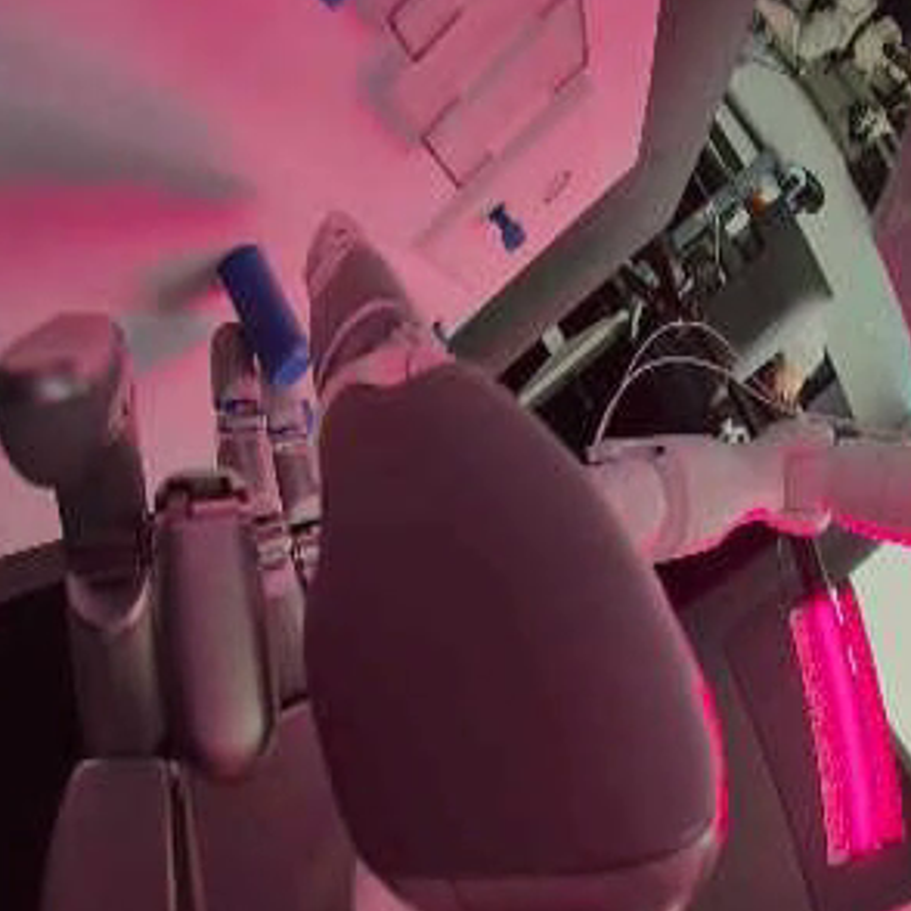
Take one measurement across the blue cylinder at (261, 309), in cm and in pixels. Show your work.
Physical span ≈ 4.2 cm
Edges: (232, 250), (297, 380)
Span in the image = √((297 − 232)² + (380 − 250)²) = 145 px
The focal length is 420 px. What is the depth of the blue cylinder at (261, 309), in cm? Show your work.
Depth = focal length × physical span / span in the image = 420 × 4.2 / 145 = 12.2 cm
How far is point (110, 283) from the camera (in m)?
0.104
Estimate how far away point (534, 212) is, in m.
0.243
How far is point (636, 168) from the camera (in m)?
0.305
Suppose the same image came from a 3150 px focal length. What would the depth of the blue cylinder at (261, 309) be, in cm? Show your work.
Depth = focal length × physical span / span in the image = 3150 × 4.2 / 145 = 91.2 cm
